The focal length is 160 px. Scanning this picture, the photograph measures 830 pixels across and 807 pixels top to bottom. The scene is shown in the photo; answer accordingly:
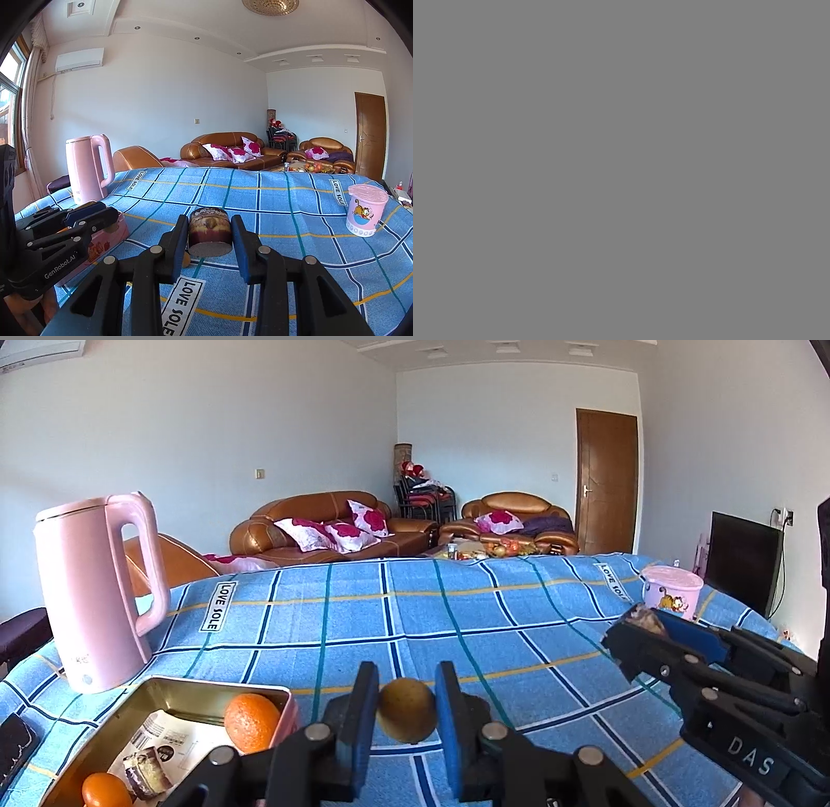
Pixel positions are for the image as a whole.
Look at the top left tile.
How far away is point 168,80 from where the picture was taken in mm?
2280

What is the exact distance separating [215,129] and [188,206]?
2915 mm

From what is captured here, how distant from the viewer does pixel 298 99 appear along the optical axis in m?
3.33

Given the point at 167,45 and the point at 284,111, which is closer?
the point at 167,45

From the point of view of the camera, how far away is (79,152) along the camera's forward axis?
361mm

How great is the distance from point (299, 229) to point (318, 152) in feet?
10.66

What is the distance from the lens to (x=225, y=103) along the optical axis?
3.12 metres

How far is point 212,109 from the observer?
2952 mm

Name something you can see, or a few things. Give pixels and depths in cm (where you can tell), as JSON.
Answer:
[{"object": "pink lidded cartoon cup", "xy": [367, 212]}, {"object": "pink tin", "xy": [109, 243], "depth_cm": 22.2}]

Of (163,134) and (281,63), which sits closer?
(163,134)

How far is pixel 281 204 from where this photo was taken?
0.34 metres

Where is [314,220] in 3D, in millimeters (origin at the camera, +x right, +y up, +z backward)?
(221, -89, -269)

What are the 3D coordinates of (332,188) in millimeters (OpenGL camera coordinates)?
(333, -28, -328)

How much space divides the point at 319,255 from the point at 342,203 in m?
0.21

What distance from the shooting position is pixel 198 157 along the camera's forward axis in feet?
8.11

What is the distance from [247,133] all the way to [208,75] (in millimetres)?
1486

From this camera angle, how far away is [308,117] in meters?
3.24

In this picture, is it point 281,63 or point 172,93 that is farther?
point 281,63
